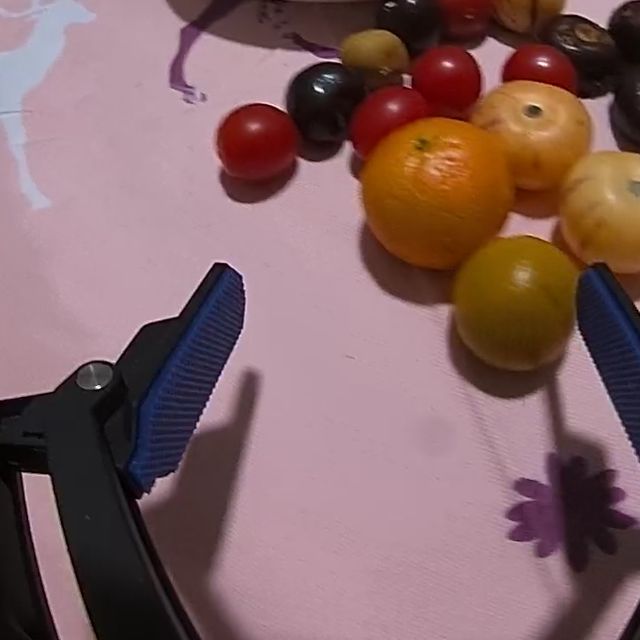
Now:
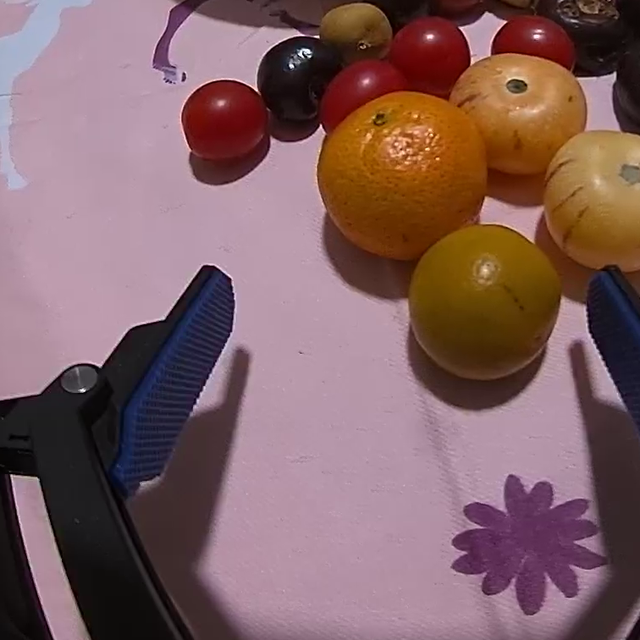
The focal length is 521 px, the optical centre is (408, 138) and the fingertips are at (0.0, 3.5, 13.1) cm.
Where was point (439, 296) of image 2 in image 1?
[483, 299]
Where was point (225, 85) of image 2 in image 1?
[257, 108]
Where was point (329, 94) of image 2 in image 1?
[358, 118]
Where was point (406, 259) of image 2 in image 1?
[445, 268]
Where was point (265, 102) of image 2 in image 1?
[296, 125]
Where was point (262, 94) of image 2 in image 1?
[294, 117]
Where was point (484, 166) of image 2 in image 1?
[511, 184]
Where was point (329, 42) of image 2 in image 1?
[352, 68]
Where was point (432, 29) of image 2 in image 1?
[447, 56]
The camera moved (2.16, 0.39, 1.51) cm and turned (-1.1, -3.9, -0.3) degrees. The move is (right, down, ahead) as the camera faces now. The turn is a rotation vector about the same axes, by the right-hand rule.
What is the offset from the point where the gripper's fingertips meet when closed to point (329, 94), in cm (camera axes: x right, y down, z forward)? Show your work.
Same point in image 1: (358, 118)
Lens distortion: small
Corrected for the turn = (358, 118) rotated by (1.1, 3.9, 0.3) degrees = (394, 108)
Shift in x = 394 − 329 = 65 px
Pixels from centre = 394 − 408 = -14 px
Depth = (focal length × move right − pixels from centre × move ahead) / shift = (521 × 2.16 − (-14) × 1.51) / 65 = (1125.36 − (-21.14)) / 65 = 1146.5 / 65 = 17.6 cm
Right of the camera = (x − centre x) × depth / focal length = (329 − 408) × 17.6 / 521 = -2.7 cm
Down from the camera = (y − centre y) × depth / focal length = (94 − 138) × 17.6 / 521 = -1.5 cm
Offset = (right, down, depth) − fingertips = (-2.7, -1.5, 17.6) − (0.0, 3.5, 13.1) = (-2.7, -5.0, 4.5) cm
Would the fingertips close on that exact spot? no
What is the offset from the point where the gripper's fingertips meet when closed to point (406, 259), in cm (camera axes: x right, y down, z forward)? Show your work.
Same point in image 1: (445, 268)
Lens distortion: small
Corrected for the turn = (445, 268) rotated by (1.1, 3.9, 0.3) degrees = (480, 259)
Shift in x = 480 − 406 = 74 px
Pixels from centre = 480 − 408 = 72 px
Depth = (focal length × move right − pixels from centre × move ahead) / shift = (521 × 2.16 − 72 × 1.51) / 74 = (1125.36 − 108.72) / 74 = 1016.64 / 74 = 13.7 cm
Right of the camera = (x − centre x) × depth / focal length = (406 − 408) × 13.7 / 521 = -0.1 cm
Down from the camera = (y − centre y) × depth / focal length = (259 − 138) × 13.7 / 521 = 3.2 cm
Offset = (right, down, depth) − fingertips = (-0.1, 3.2, 13.7) − (0.0, 3.5, 13.1) = (-0.1, -0.3, 0.6) cm
Would the fingertips close on that exact spot? maybe
